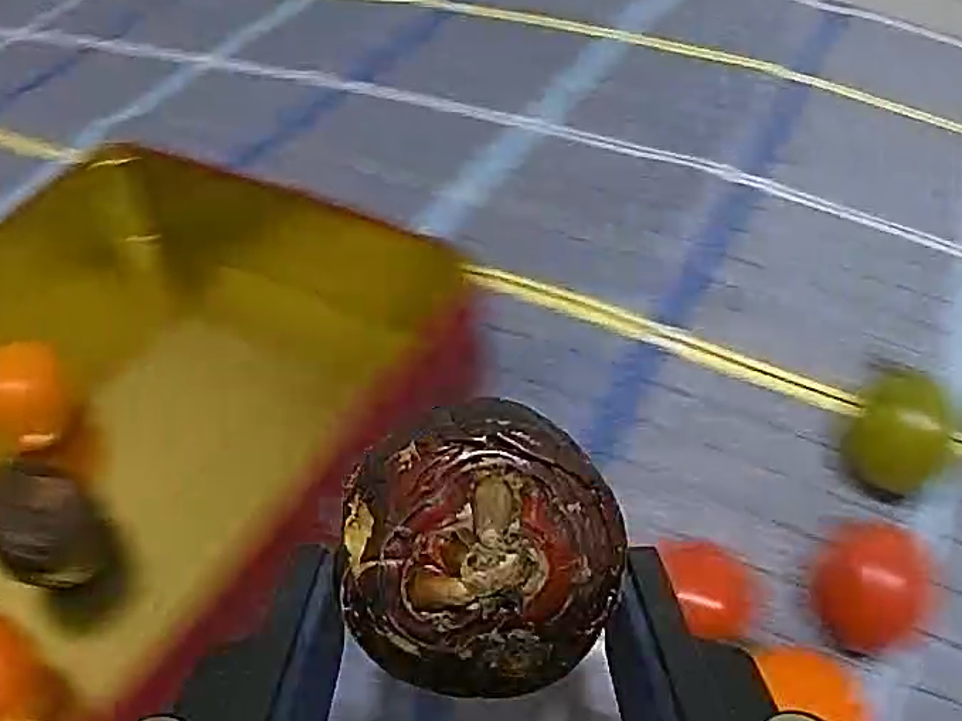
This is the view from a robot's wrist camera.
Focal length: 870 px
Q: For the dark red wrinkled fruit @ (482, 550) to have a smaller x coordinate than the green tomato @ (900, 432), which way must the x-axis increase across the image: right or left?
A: right
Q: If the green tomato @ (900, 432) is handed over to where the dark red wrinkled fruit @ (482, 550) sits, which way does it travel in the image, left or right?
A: left
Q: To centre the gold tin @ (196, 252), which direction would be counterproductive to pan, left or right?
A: right
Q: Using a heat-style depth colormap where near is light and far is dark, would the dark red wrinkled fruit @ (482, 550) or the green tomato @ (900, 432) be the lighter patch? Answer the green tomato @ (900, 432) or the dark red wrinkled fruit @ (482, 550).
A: the dark red wrinkled fruit
